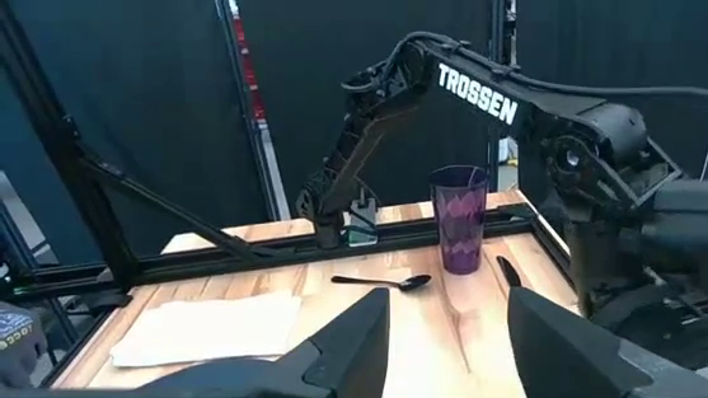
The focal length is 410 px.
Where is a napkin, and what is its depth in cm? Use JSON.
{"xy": [205, 329], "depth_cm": 59.9}
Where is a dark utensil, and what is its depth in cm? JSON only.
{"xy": [510, 272], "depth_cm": 65.3}
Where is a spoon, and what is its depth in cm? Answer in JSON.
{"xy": [420, 280], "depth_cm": 64.5}
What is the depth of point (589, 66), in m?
1.450
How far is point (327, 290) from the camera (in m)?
0.661
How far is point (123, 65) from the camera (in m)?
1.247
